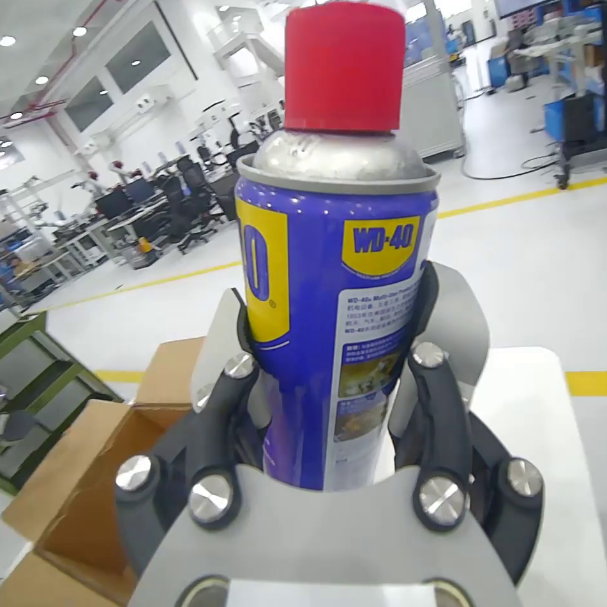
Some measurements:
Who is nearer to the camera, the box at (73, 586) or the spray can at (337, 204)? Of the box at (73, 586) and the spray can at (337, 204), the lower depth value goes to the spray can.
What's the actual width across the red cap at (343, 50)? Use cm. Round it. The red cap at (343, 50) is approximately 3 centimeters in width.
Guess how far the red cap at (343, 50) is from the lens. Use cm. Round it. Seen from the camera, the red cap at (343, 50) lies at a depth of 7 centimeters.
